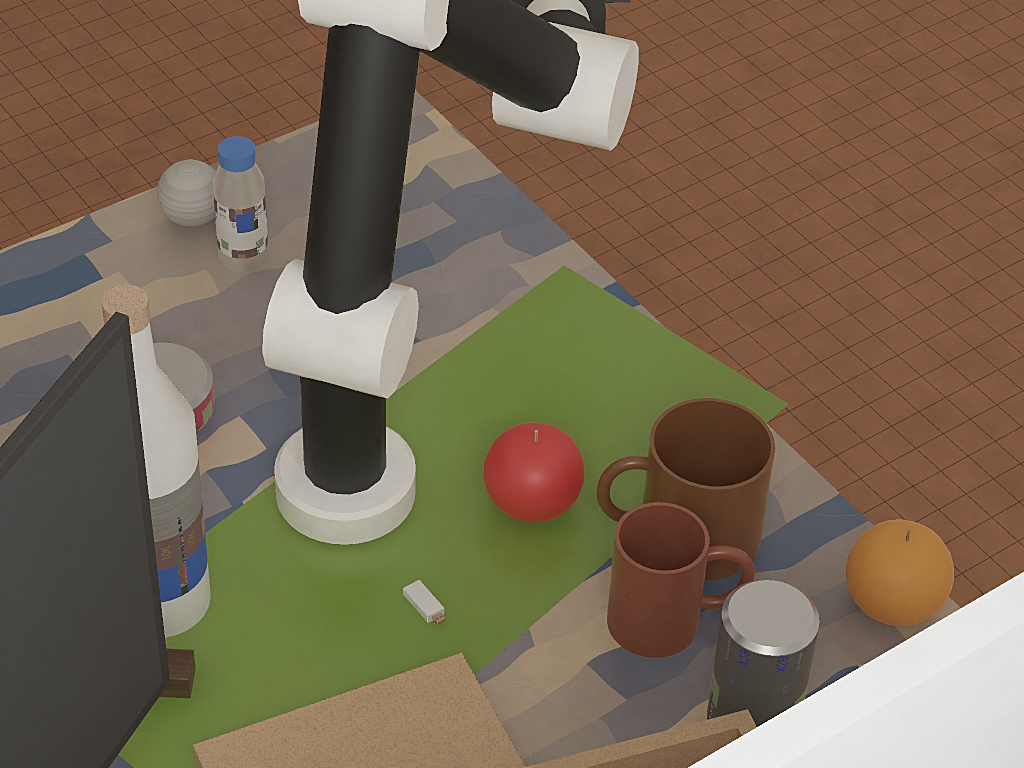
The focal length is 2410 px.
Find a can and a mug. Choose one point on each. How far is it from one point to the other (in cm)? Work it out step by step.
Can: pixel (763, 650), depth: about 160.2 cm
Mug: pixel (661, 597), depth: about 169.8 cm
Offset in the image plane: about 6.7 cm
Depth offset = 169.8 - 160.2 = 9.6 cm
Total distance = sqrt(offset in the image plane^2 + depth offset^2) = sqrt(6.7^2 + 9.6^2) = 11.7 cm
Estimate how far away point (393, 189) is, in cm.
165.5
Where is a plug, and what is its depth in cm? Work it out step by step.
Position in the image: (424, 602)
Edges: (409, 585), (441, 621)
Apparent size = sqrt((441 - 409)^2 + (621 - 585)^2) = 48 px
Actual size: about 3.7 cm
Distance = focal length * actual size / apparent size = 2410 * 3.7 / 48 = 185.8 cm
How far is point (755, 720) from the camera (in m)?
1.653
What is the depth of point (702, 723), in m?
1.614
